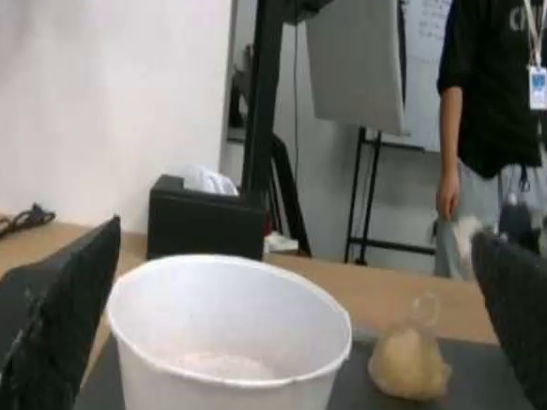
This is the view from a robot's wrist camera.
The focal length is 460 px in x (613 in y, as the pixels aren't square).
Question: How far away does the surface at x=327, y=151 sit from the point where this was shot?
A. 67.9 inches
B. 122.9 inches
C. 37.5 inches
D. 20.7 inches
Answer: B

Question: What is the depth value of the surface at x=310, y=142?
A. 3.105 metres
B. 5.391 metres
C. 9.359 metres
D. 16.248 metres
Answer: A

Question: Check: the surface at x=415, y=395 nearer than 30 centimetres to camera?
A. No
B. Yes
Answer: A

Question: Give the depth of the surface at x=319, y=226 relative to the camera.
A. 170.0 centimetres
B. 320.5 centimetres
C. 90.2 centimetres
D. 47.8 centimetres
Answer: B

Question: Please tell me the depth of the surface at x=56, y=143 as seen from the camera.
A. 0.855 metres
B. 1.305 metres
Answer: A

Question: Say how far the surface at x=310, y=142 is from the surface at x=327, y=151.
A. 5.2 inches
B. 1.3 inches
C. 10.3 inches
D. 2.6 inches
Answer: A

